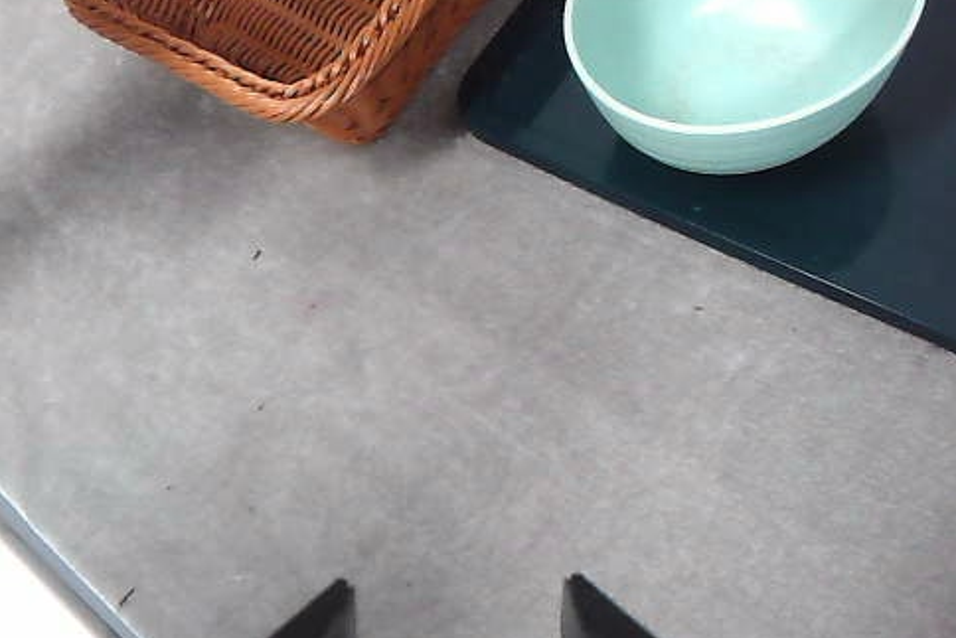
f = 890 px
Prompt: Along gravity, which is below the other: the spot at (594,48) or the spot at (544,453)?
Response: the spot at (544,453)

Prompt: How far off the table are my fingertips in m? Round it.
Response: about 0.18m

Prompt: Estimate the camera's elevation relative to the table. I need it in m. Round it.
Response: about 0.30m

